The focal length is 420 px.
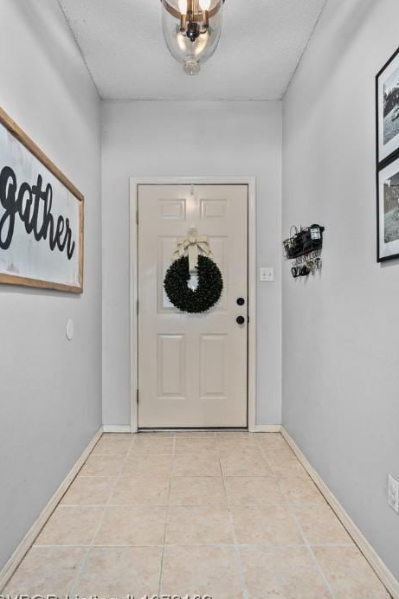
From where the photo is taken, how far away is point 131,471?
257cm

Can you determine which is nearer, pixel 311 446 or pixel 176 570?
pixel 176 570

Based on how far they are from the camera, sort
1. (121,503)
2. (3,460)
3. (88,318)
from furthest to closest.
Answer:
(88,318) > (121,503) > (3,460)

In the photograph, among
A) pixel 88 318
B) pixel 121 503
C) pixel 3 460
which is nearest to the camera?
pixel 3 460

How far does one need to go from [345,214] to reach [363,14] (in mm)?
858

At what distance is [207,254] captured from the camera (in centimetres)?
326

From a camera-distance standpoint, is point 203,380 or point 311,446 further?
point 203,380

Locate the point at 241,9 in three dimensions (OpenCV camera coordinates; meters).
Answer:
(0.23, -1.60, 2.27)

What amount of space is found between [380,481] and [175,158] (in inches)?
102

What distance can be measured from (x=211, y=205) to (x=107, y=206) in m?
0.83

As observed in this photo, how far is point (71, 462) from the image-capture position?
8.06 ft

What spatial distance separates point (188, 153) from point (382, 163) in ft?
6.43

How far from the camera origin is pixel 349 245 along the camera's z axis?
6.44 ft

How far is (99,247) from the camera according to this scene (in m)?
3.24

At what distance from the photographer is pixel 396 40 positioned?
151cm

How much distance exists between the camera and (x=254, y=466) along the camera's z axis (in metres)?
2.65

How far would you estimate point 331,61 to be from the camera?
221cm

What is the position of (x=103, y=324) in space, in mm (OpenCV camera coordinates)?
(-761, 194, 3294)

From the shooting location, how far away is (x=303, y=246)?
2563 millimetres

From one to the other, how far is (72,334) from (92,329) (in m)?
0.49

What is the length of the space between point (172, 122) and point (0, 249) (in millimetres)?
2195

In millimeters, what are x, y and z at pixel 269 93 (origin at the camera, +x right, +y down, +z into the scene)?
(541, -1595, 3194)
